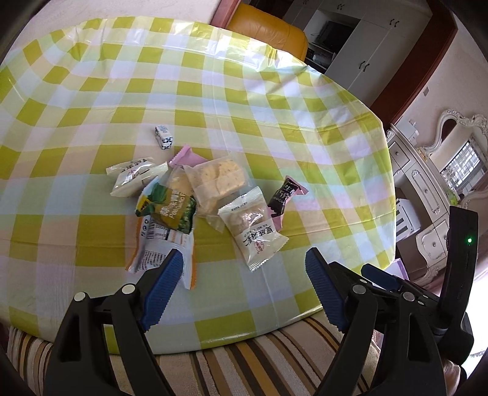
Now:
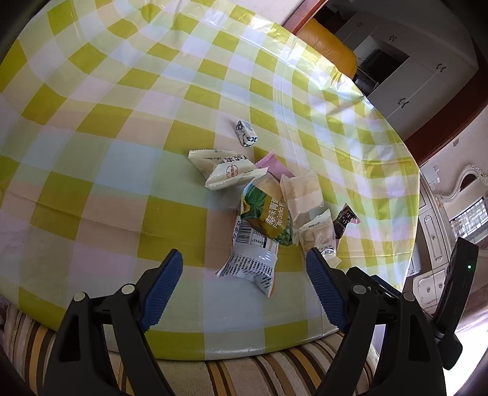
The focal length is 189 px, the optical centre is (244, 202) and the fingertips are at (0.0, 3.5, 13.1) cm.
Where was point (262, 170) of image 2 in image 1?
[163, 166]
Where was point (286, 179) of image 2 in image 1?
[188, 168]
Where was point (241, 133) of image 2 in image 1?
[159, 138]
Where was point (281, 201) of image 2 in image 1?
[188, 191]
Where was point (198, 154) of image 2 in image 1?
[114, 169]
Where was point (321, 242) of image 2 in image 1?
[251, 224]
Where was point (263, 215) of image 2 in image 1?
[157, 209]
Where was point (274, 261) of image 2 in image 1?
[187, 251]
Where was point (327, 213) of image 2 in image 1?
[256, 191]
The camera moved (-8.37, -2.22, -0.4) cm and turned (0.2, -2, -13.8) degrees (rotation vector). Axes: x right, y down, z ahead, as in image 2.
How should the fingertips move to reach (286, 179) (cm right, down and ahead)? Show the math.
In image 1: (188, 168)
Lens distortion: small
Corrected for the turn = (188, 168) rotated by (-0.2, 2, 13.8) degrees = (205, 158)
Disparity in x = 205 - 286 = -81 px
Pixels from centre = 205 - 244 = -39 px
Depth = (focal length × move right - pixels from centre × move ahead) / disparity = (189 × (-8.37) - (-39) × (-0.4)) / (-81) = (-1581.93 - 15.6) / (-81) = -1597.53 / (-81) = 19.7 cm
Right of the camera = (x - centre x) × depth / focal length = (286 - 244) × 19.7 / 189 = 4.4 cm
Down from the camera = (y - centre y) × depth / focal length = (179 - 202) × 19.7 / 189 = -2.4 cm
From the fingertips = (right, down, depth) - fingertips = (4.4, -2.4, 19.7) - (0.0, 3.5, 13.1) = (4.4, -5.9, 6.6) cm
Between the fingers? no
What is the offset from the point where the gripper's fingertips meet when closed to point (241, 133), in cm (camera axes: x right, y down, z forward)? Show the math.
In image 1: (159, 138)
Lens distortion: too large to triangulate
Estimated depth ≈ 24.4 cm
Right of the camera ≈ -0.4 cm
Down from the camera ≈ -9.4 cm
From the fingertips = (right, down, depth) - fingertips = (-0.4, -9.4, 24.4) - (0.0, 3.5, 13.1) = (-0.4, -12.9, 11.3) cm
Between the fingers? no
